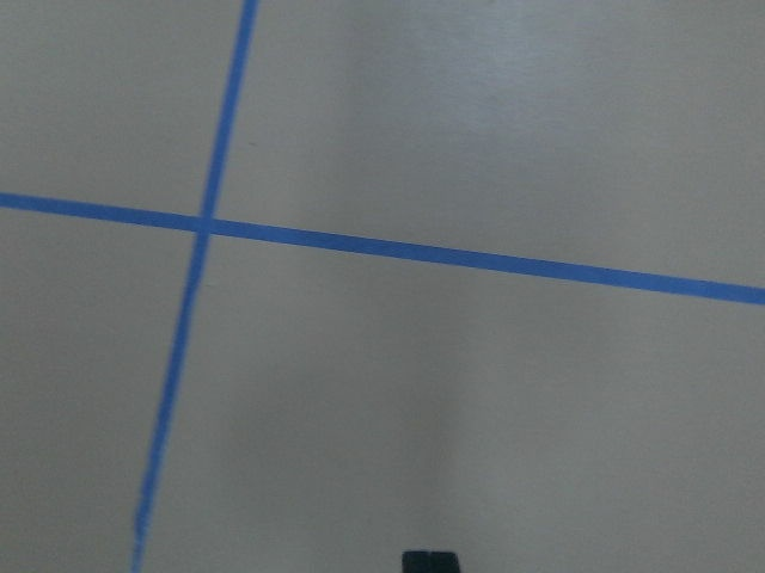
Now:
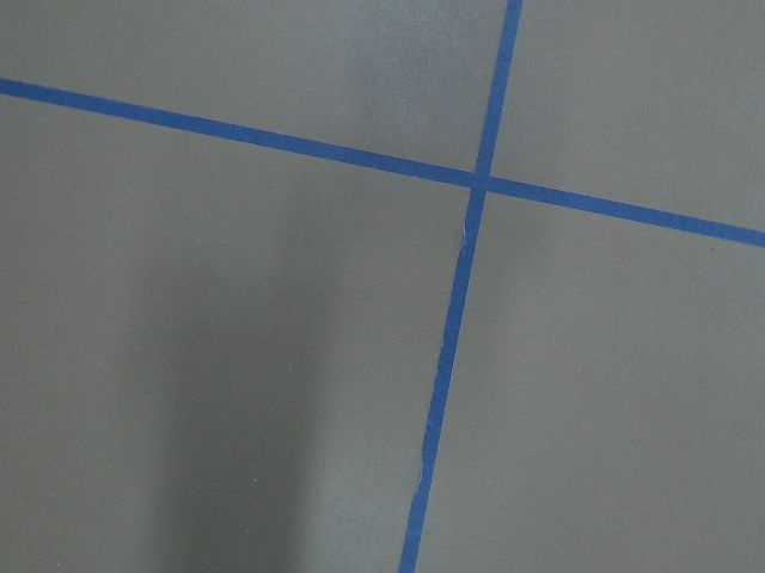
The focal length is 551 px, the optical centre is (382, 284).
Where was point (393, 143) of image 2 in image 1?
[594, 249]
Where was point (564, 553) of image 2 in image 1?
out of view
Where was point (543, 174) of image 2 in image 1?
[751, 279]
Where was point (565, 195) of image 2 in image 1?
out of view
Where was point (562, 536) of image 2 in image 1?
out of view
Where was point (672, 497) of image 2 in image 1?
out of view
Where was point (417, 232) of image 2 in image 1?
[621, 339]
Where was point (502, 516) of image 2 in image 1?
out of view
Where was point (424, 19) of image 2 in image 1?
[622, 123]
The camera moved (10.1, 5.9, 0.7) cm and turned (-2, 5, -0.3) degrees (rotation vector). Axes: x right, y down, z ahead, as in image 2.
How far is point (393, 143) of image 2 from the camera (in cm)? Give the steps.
In image 1: (594, 249)
Lens distortion: small
Corrected for the turn = (594, 249) rotated by (2, -5, 0.3) degrees = (541, 232)
Shift in x = 541 − 393 = 148 px
Pixels from centre = 541 − 382 = 159 px
Depth = (focal length × move right − pixels from centre × move ahead) ÷ shift = (551 × 10.1 − 159 × 0.7) ÷ 148 = (5565.1 − 111.3) ÷ 148 = 5453.8 ÷ 148 = 36.9 cm
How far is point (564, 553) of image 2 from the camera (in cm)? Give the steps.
In image 1: out of view, so can't triangulate
Depth by eye ≈ 36.4 cm
